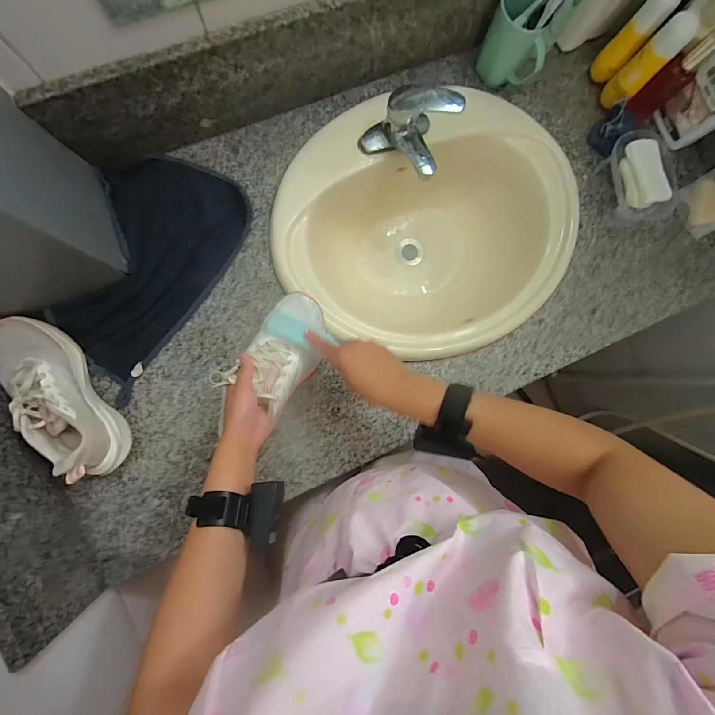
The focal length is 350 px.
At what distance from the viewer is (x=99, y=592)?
1.640 feet

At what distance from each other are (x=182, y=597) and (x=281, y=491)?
12.6cm

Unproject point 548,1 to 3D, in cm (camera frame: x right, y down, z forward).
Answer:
(26.7, -49.8, 49.7)

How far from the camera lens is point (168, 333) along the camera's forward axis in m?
0.555

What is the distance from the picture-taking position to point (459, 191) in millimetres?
685

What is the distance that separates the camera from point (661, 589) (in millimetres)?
199

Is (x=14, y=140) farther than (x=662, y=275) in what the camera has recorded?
No

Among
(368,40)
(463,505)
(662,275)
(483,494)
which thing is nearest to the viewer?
(463,505)

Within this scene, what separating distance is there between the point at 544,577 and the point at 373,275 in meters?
0.622

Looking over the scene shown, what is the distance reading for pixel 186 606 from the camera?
1.071 feet

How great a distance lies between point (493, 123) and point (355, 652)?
74.9 centimetres

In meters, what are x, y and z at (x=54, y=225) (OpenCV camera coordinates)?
(-0.345, -0.150, 0.404)

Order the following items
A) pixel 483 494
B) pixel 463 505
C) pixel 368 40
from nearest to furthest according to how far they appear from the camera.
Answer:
pixel 463 505
pixel 483 494
pixel 368 40

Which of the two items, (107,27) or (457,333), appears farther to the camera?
(457,333)

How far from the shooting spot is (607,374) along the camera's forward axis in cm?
108.4

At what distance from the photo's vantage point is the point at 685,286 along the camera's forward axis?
2.065ft

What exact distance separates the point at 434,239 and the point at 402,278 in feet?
0.336

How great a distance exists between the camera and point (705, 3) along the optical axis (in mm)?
514

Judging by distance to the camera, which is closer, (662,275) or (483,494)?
(483,494)

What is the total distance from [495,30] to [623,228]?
384 mm

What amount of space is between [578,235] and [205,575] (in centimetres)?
73.9

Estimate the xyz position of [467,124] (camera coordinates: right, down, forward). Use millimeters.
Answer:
(195, -413, 627)

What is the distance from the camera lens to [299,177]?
58.2 centimetres
